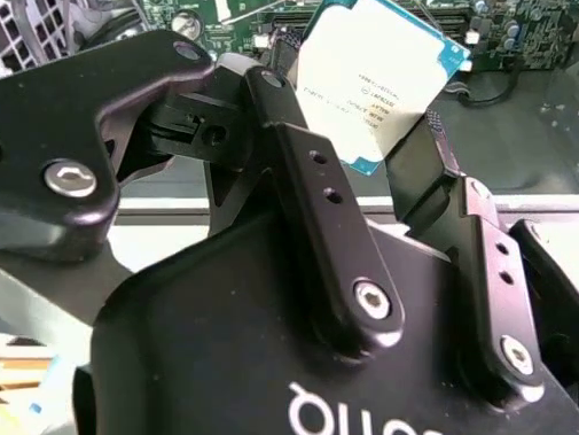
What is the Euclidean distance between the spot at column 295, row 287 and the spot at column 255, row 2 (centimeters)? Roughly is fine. 29 centimeters
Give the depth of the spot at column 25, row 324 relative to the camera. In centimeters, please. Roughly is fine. 6 centimeters
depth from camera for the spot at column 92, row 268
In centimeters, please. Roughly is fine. 6 centimeters
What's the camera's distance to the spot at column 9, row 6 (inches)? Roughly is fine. 11 inches
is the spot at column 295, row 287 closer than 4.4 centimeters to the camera No
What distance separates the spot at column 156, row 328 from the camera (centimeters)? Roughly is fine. 5 centimeters
